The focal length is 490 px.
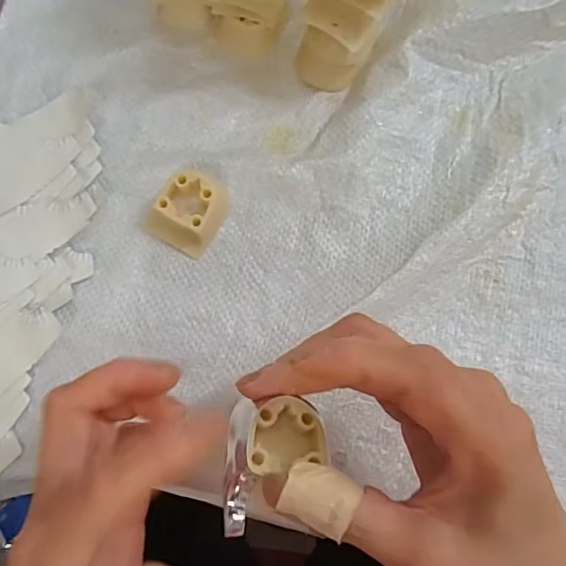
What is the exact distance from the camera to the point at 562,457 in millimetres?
264

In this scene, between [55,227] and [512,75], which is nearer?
[55,227]

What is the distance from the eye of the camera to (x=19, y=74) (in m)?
0.291

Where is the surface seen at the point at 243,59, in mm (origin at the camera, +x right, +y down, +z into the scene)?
(-26, -138, 310)

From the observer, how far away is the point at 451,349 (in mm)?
275

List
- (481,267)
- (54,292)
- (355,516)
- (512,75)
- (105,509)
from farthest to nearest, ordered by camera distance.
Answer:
(512,75) > (481,267) > (54,292) > (355,516) > (105,509)

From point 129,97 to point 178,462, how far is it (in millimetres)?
231

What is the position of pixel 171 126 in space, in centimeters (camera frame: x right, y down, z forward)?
(-6.7, -9.3, 29.2)

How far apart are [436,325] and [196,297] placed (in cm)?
13.2

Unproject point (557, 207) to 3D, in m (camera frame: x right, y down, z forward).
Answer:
(0.154, -0.042, 0.298)

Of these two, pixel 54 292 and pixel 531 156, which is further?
pixel 531 156

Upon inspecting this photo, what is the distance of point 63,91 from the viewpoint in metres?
0.291

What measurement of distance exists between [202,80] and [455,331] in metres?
0.209

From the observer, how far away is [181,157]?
288mm

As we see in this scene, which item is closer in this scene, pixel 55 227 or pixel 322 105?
pixel 55 227

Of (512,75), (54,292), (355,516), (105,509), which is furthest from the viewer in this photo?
(512,75)

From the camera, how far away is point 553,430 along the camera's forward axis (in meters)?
0.267

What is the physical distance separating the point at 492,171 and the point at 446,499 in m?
0.199

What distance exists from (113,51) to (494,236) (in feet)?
0.825

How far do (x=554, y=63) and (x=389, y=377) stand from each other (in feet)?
0.884

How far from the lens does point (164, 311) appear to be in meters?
0.263

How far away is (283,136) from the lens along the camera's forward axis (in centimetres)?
29.6

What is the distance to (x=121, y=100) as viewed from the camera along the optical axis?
0.291 metres
